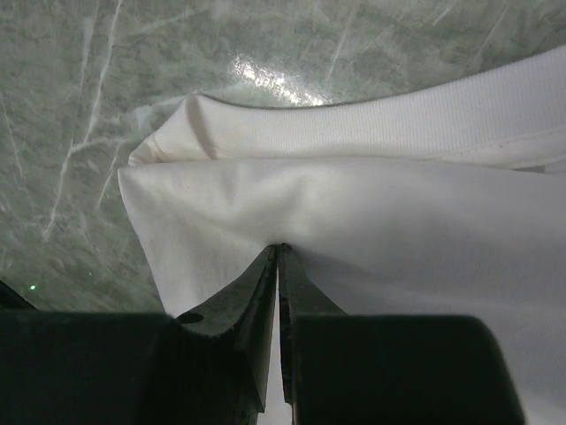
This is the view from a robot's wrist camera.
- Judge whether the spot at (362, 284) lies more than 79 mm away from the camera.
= yes
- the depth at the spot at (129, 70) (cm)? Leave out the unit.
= 15.3
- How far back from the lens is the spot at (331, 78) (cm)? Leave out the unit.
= 11.6
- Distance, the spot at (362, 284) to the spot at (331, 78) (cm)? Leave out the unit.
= 7.9
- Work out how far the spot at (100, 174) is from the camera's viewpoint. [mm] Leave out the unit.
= 195
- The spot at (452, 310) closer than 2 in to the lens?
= no
